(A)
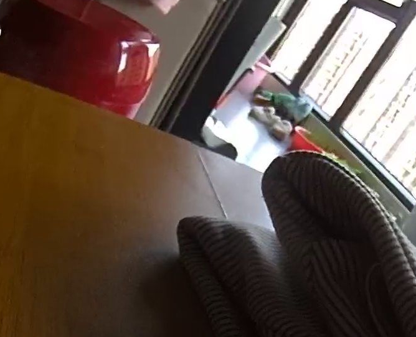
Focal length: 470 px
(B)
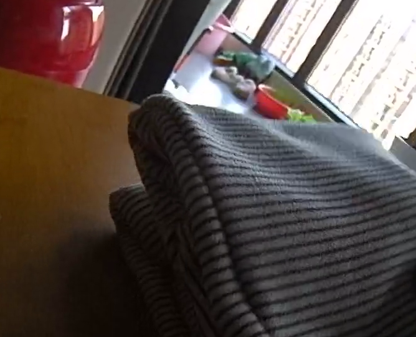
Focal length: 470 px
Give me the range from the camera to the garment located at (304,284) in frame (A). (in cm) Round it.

21cm.

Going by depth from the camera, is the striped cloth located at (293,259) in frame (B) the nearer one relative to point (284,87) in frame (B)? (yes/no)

Yes.

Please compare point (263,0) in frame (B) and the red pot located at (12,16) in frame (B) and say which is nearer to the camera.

The red pot located at (12,16) in frame (B).

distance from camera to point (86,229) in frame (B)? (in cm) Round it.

22cm.

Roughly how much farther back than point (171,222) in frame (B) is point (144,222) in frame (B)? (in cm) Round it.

3cm.

